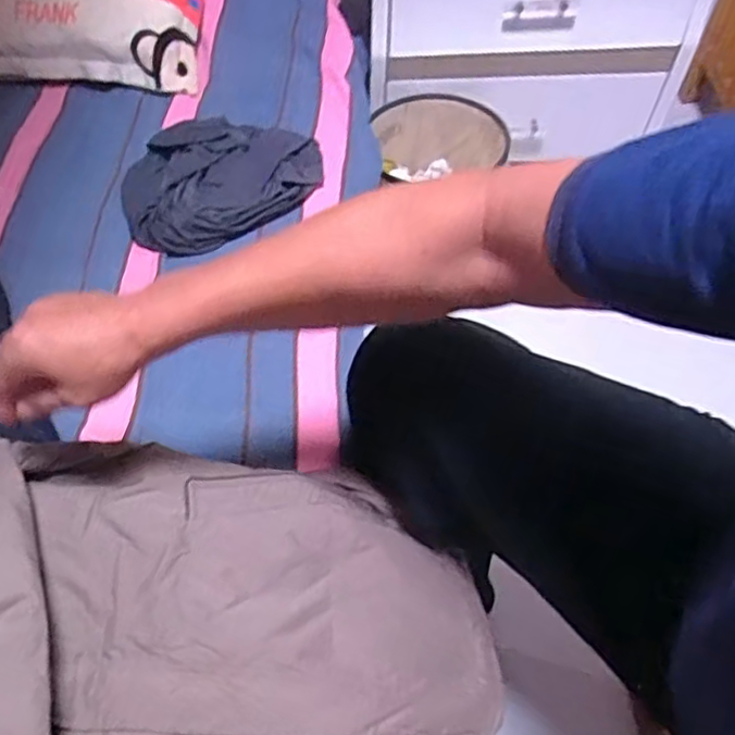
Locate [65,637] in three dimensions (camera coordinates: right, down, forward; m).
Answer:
(-0.249, 0.223, 0.517)

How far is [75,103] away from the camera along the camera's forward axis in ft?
3.526

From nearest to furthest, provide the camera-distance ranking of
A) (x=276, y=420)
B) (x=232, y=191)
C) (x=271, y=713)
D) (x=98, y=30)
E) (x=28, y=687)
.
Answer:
(x=28, y=687), (x=271, y=713), (x=276, y=420), (x=232, y=191), (x=98, y=30)

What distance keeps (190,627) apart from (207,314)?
10.64 inches

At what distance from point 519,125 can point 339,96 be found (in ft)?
1.196

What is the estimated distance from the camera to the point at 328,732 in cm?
50.2

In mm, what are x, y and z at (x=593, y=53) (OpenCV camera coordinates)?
(349, -491, 1176)

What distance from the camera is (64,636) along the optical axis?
517 millimetres

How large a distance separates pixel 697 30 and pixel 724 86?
43.0 cm

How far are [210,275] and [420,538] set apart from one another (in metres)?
0.366

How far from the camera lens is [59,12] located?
1.038 metres

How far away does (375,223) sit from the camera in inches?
16.40

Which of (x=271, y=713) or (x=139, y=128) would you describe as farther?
(x=139, y=128)

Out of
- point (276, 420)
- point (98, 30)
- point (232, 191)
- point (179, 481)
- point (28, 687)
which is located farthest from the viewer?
point (98, 30)

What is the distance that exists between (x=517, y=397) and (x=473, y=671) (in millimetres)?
248

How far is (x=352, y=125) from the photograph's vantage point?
41.89 inches

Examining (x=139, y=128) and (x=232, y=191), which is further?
(x=139, y=128)

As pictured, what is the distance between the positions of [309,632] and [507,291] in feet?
1.064

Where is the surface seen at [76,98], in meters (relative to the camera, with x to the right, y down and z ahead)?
(-0.466, -0.426, 1.075)

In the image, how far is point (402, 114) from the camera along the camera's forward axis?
122.7 cm

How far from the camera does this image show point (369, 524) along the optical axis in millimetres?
620

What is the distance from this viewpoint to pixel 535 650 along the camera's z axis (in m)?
1.218

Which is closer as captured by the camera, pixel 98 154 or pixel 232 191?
pixel 232 191
